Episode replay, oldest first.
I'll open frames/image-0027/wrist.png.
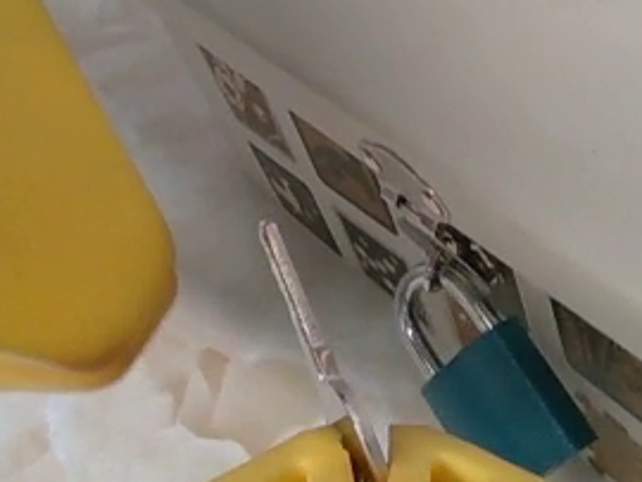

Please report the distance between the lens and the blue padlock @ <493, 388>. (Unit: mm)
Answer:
~155 millimeters.
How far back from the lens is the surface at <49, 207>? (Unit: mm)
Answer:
~76 millimeters.
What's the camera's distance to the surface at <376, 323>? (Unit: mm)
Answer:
~230 millimeters.
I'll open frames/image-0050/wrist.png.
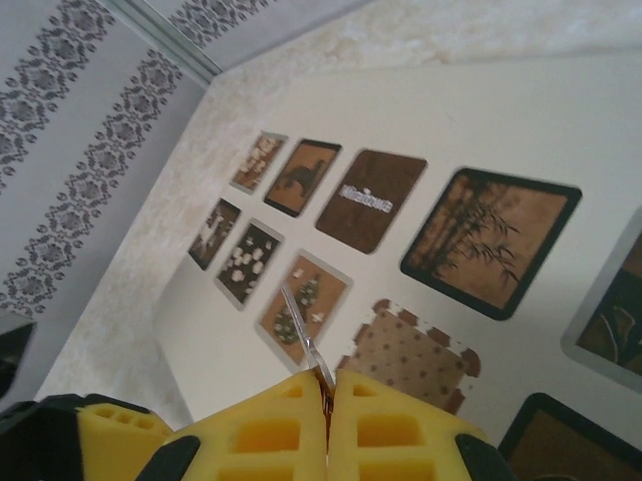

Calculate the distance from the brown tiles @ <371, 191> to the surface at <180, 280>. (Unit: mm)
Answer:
~136 millimeters.
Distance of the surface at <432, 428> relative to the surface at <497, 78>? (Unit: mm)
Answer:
~117 millimeters.
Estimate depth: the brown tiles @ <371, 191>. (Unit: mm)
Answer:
~149 millimeters.
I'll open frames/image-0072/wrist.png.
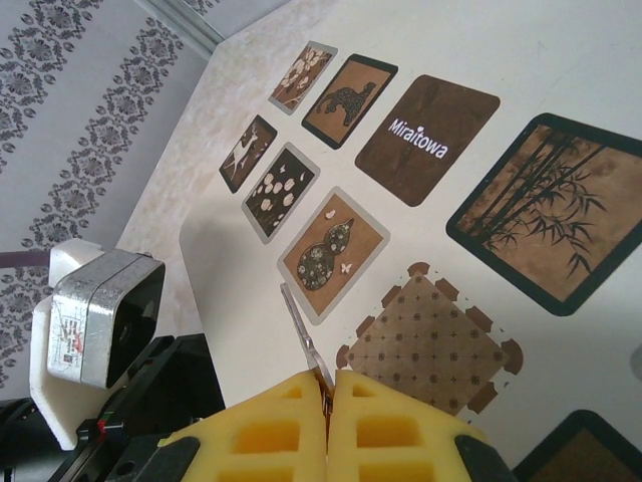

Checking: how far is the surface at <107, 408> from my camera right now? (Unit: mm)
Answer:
~177 millimeters.
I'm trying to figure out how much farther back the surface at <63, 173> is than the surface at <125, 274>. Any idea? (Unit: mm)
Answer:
~459 millimeters.
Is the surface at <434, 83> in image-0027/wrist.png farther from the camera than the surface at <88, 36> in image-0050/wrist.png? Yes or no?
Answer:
No.
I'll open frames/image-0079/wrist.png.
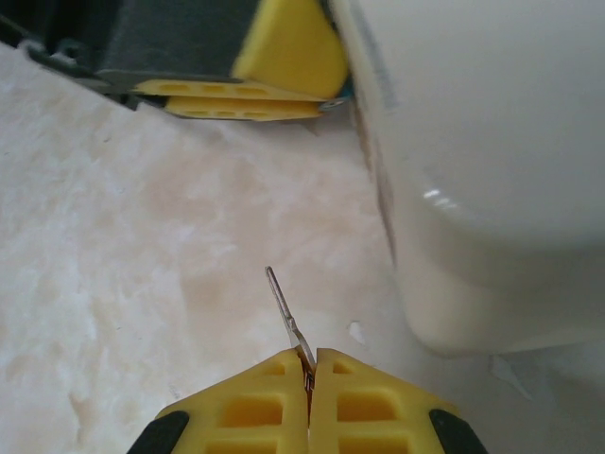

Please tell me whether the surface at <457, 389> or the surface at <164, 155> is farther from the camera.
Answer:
The surface at <164, 155>.
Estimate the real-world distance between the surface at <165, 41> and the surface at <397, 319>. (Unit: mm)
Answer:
~120 millimeters.
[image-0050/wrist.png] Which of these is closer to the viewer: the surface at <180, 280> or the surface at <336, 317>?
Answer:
The surface at <336, 317>.
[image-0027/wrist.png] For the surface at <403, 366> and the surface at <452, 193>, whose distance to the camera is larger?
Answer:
The surface at <403, 366>.
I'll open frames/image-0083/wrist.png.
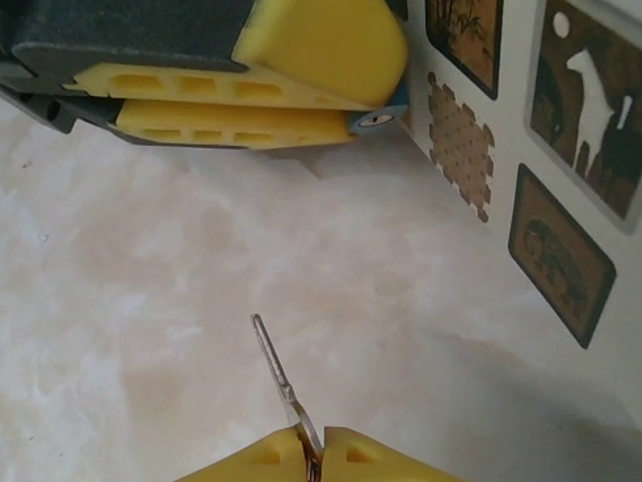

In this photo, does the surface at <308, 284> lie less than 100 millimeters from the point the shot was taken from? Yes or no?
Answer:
No.
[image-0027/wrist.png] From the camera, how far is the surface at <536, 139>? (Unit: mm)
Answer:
~134 millimeters.
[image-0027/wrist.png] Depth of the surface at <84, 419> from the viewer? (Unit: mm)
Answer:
~241 millimeters.
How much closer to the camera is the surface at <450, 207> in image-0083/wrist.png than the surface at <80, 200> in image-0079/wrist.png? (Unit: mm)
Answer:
70 millimeters.
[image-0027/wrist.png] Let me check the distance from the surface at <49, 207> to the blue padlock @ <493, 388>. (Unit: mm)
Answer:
~96 millimeters.
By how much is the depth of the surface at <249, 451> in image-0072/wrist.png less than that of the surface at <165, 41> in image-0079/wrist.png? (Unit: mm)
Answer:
25 millimeters.
